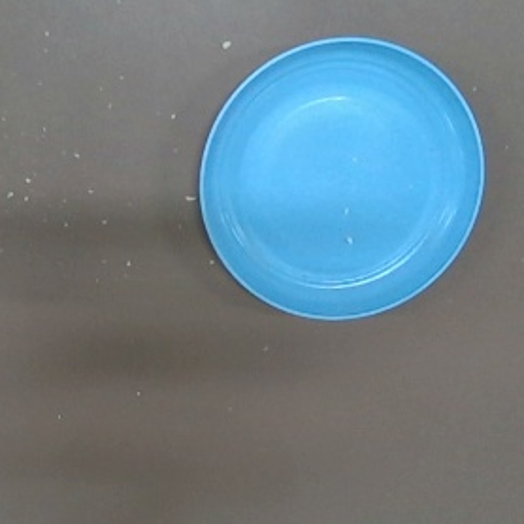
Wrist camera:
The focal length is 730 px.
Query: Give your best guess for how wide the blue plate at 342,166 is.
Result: Approx. 19.8 cm.
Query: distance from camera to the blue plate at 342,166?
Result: Approx. 52.4 cm.
